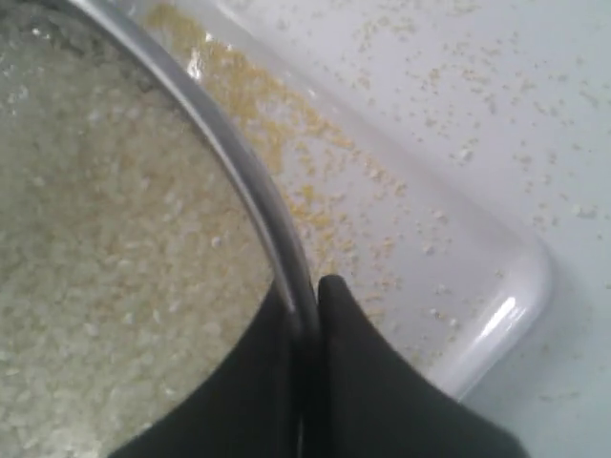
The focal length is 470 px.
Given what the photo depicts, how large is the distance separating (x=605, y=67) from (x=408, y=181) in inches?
3.97

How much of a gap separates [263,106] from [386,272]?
9.6 centimetres

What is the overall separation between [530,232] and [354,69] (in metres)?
0.109

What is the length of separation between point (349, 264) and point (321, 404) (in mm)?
133

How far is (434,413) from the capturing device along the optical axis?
71 millimetres

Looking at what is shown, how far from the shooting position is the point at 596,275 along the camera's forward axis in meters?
0.212

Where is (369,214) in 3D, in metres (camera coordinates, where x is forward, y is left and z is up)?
(0.217, -0.030, -0.002)

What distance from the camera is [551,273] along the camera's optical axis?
213mm

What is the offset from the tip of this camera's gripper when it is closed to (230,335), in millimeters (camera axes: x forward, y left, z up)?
(6, 19, -2)

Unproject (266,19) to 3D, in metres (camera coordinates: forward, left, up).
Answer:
(0.221, 0.017, 0.089)

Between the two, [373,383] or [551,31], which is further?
[551,31]

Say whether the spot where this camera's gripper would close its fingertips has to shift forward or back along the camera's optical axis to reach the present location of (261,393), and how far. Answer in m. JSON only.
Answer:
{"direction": "back", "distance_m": 0.047}

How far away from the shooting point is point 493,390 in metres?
0.216

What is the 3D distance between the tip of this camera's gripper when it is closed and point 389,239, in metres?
0.106

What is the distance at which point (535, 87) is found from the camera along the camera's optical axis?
214 millimetres

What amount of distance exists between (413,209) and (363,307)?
5.1cm

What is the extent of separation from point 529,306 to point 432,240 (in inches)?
2.04

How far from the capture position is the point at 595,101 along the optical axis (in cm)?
21.2

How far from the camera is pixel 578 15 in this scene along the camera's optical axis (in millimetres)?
213

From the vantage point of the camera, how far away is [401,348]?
217 millimetres

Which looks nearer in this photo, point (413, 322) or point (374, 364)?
point (374, 364)

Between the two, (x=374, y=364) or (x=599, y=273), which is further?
(x=599, y=273)

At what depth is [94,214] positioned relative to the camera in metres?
0.117

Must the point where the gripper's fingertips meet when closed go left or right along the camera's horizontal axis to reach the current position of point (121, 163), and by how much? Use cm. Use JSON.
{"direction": "left", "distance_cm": 4.4}

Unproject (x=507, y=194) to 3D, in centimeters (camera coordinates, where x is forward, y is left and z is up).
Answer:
(21.4, -9.2, 0.7)
